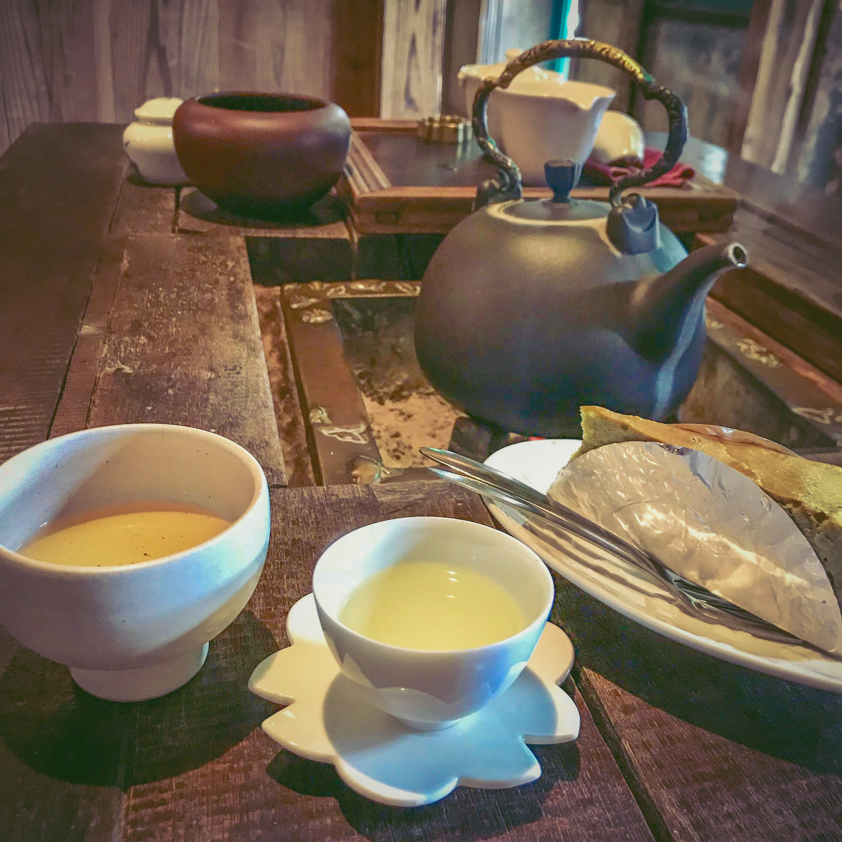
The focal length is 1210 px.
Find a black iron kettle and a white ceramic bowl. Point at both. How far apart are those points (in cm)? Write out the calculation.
Black iron kettle: at (567, 288), depth ≈ 61.3 cm
White ceramic bowl: at (423, 669), depth ≈ 37.0 cm
Gap across the image ≈ 16.1 cm
Depth gap = 61.3 - 37.0 = 24.3 cm
Total distance = sqrt(gap across the image^2 + depth gap^2) = sqrt(16.1^2 + 24.3^2) = 29.1 cm
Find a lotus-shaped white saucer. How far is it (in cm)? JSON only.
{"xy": [400, 745], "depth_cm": 39.0}
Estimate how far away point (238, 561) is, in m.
0.388
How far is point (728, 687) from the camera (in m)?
0.429
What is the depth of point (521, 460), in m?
0.515
